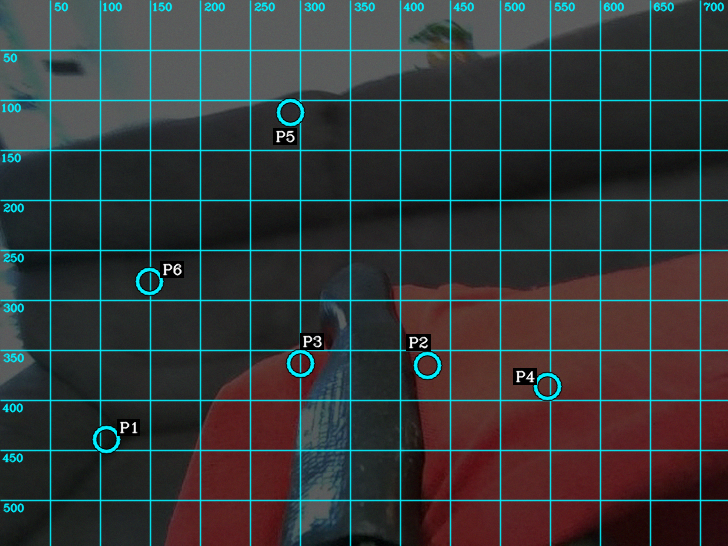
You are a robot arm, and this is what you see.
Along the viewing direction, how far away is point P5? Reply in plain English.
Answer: The distance between the lens and point P5 is 72.0 cm.
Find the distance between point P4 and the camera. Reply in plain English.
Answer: From where the picture was taken, point P4 is about 5.5 cm away.
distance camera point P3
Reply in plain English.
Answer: Along the camera's viewing axis, point P3 is 8.9 cm out.
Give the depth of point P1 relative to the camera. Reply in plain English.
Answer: Point P1 has a depth from the camera of 82.9 cm.
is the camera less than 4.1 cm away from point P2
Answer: No.
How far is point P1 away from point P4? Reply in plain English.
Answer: In the real scene, point P1 and point P4 are separated by 96.2 cm, point to point.
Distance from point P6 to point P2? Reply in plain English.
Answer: The Euclidean distance from point P2 to point P6 measures 85.9 cm.
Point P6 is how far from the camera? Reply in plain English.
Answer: The camera is separated from point P6 by 82.4 cm.
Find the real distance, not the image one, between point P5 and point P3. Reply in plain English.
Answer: The estimated distance from point P3 to point P5 is 69.3 cm.
